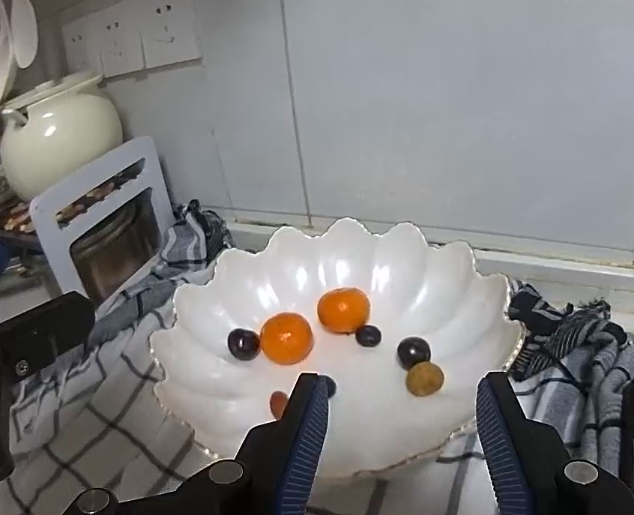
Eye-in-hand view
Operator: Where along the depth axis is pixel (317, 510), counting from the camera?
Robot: Around 27.5 cm.
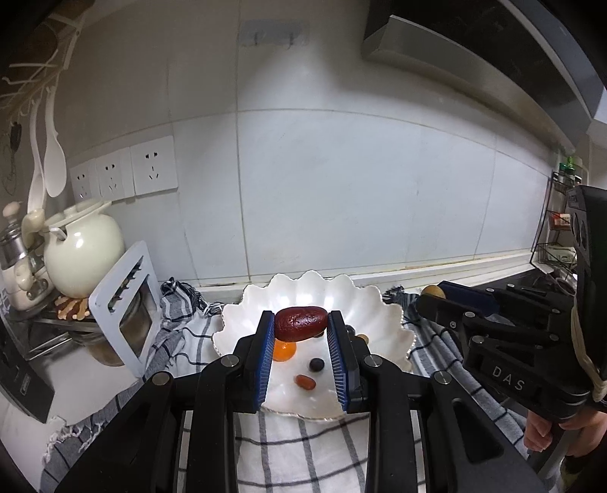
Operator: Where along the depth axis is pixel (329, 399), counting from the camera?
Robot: Around 26.7 cm.
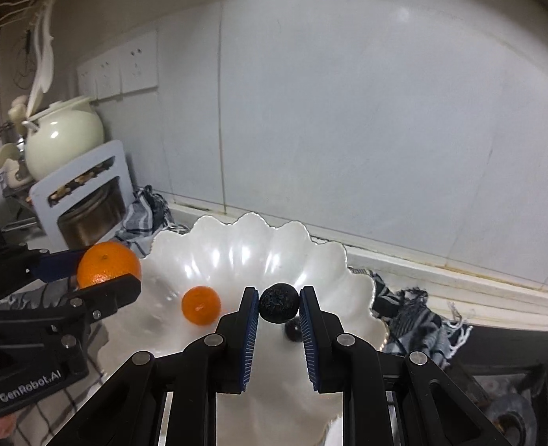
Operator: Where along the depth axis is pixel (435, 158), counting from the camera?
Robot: Around 22.1 cm.
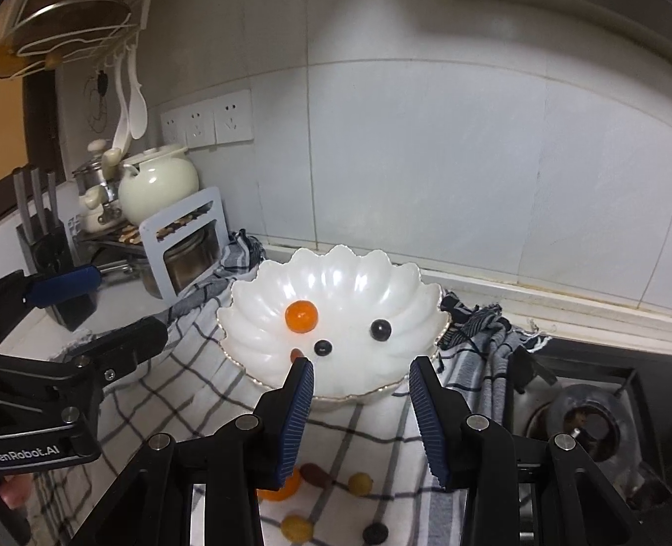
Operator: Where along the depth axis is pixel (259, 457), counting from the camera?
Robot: Around 6.8 cm.
